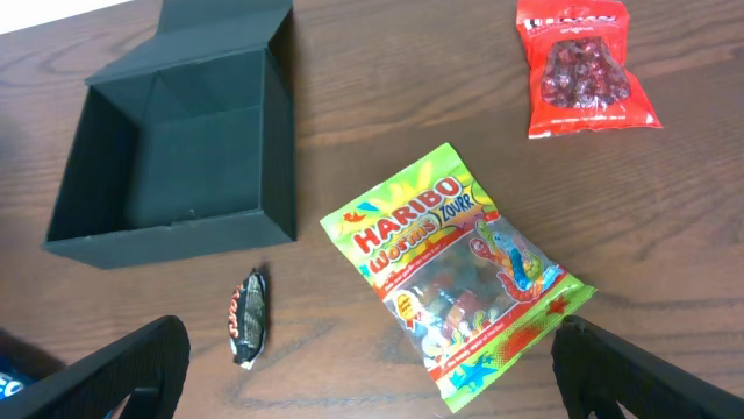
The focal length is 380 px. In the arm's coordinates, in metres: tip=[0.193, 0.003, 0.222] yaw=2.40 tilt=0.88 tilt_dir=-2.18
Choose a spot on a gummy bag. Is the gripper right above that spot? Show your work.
Gummy bag: at (477, 295)
Going straight down, the gripper lands at: (415, 375)
Offset right in the picture ~ 0.051 m
Offset up in the picture ~ 0.056 m
Picture right, in the arm's axes = (cos(yaw), sin(yaw)) = (cos(2.40), sin(2.40)) = (-0.737, 0.675)
Picture up, in the arm's axes = (-sin(yaw), cos(yaw)) = (-0.675, -0.737)
Move = offset right * picture right + offset up * picture up = 0.051 * (-0.737, 0.675) + 0.056 * (-0.675, -0.737) = (-0.075, -0.007) m
New position = tip + move = (0.193, 0.003) + (-0.075, -0.007) = (0.118, -0.004) m
Length of the move = sqrt((-0.075)**2 + (-0.007)**2) = 0.075 m
Lined up (within 0.02 m)? 0.075 >= 0.02, so no
